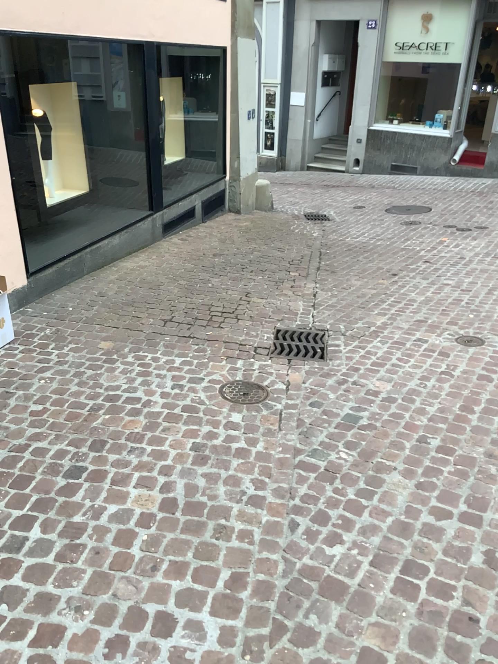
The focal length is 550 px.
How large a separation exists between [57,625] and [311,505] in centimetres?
103

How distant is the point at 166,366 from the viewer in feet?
11.1

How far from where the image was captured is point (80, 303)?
422cm

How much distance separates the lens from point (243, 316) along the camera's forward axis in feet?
13.6

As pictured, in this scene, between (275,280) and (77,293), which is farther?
(275,280)

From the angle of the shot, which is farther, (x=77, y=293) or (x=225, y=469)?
(x=77, y=293)

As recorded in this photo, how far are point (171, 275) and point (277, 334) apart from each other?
141 centimetres

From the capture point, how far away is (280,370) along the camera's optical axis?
340 cm

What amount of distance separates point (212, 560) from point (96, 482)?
66 centimetres

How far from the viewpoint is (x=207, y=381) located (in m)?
3.23

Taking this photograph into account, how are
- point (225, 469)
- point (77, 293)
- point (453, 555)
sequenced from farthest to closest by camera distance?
point (77, 293), point (225, 469), point (453, 555)

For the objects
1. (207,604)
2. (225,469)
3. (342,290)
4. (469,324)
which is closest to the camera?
(207,604)

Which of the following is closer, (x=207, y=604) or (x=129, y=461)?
(x=207, y=604)

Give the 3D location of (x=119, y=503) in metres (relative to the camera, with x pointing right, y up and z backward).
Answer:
(-0.52, -0.73, -2.24)

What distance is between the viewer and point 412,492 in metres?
2.31

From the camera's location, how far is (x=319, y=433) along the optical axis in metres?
2.75

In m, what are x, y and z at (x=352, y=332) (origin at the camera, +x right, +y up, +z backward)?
(0.75, -0.05, -3.95)

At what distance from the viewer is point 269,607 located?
1.81 meters

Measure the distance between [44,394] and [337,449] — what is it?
5.23 feet

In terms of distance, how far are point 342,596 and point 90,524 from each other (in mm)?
979

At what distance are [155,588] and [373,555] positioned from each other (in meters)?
0.79

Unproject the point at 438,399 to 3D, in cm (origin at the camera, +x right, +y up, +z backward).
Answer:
(104, -41, -300)

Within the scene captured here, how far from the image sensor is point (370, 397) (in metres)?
3.07
